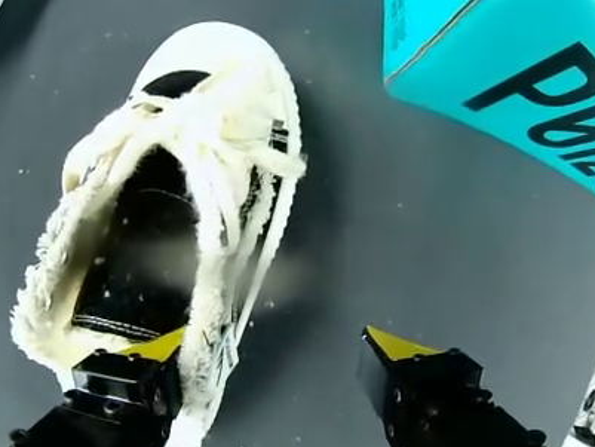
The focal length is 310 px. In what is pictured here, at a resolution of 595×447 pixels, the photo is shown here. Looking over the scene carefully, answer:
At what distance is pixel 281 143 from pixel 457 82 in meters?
0.12

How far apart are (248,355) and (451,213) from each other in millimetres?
166

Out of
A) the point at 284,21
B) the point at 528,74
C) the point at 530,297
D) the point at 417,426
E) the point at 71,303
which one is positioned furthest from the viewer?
the point at 530,297

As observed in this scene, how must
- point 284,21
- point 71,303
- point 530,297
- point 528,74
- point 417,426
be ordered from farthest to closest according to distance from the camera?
point 530,297 > point 284,21 > point 528,74 > point 71,303 > point 417,426

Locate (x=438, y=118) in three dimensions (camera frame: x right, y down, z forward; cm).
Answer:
(10.3, -7.6, 20.2)

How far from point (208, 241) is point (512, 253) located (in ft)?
0.78

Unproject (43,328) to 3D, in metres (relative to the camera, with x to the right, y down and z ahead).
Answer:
(-0.085, 0.036, 0.075)

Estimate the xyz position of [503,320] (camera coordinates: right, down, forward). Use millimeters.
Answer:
(173, 80, 212)

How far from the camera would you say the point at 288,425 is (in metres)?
0.18

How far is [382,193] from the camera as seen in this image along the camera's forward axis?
19.5cm

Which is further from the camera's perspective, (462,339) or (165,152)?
(462,339)

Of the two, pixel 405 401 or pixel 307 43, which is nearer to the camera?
pixel 405 401

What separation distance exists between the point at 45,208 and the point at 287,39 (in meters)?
0.20

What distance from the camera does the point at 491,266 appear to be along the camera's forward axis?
0.21 metres

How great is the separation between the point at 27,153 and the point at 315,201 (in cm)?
20.8

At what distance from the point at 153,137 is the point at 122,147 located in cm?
1.3

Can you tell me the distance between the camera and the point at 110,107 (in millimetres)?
169

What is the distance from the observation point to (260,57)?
0.12m

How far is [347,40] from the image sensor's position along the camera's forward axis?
0.19 m

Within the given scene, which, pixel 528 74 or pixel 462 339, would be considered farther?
pixel 462 339

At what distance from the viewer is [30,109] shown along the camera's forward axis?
0.517 feet

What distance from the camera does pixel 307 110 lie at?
0.19m

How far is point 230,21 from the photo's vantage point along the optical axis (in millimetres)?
181
